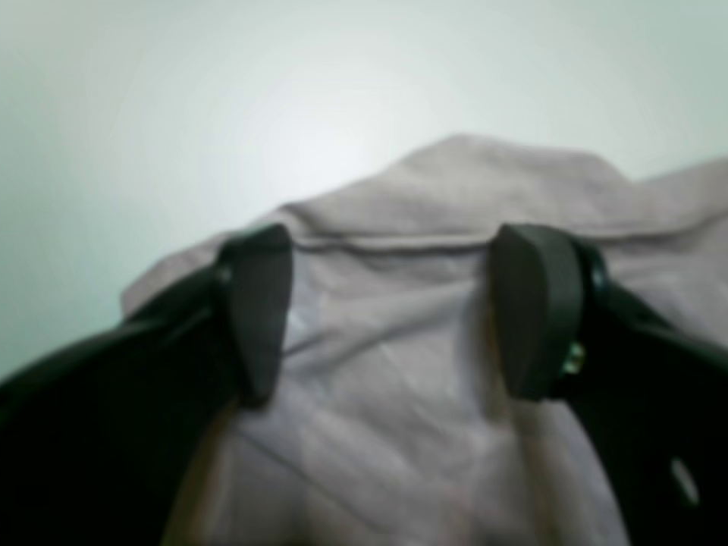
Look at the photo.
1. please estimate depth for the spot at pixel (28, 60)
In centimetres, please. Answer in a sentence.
The estimated depth of the spot at pixel (28, 60) from the camera is 12.2 centimetres.
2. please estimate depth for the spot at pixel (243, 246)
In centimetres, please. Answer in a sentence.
The estimated depth of the spot at pixel (243, 246) from the camera is 8.7 centimetres.
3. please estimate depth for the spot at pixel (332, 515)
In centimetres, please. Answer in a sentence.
The estimated depth of the spot at pixel (332, 515) from the camera is 11.1 centimetres.
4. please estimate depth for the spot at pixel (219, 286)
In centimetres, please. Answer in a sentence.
The estimated depth of the spot at pixel (219, 286) from the camera is 8.2 centimetres.
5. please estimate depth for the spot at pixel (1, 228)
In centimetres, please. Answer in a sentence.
The estimated depth of the spot at pixel (1, 228) from the camera is 11.6 centimetres.
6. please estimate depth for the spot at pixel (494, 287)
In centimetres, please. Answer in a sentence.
The estimated depth of the spot at pixel (494, 287) from the camera is 10.8 centimetres.
